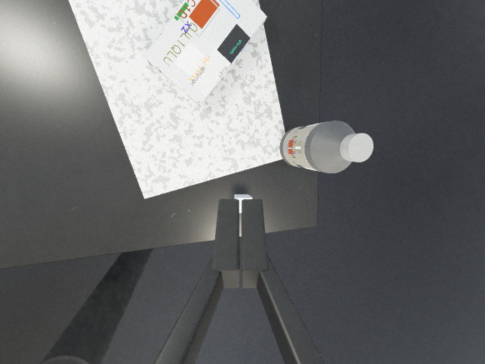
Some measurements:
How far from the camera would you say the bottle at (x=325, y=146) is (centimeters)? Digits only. 24.3
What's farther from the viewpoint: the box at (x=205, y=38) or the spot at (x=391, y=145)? spot at (x=391, y=145)
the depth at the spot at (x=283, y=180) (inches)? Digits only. 14.5
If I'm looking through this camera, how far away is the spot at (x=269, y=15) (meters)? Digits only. 0.318
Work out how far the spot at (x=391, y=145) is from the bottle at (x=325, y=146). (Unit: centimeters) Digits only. 119.3
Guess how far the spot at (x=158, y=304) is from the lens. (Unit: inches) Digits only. 41.3
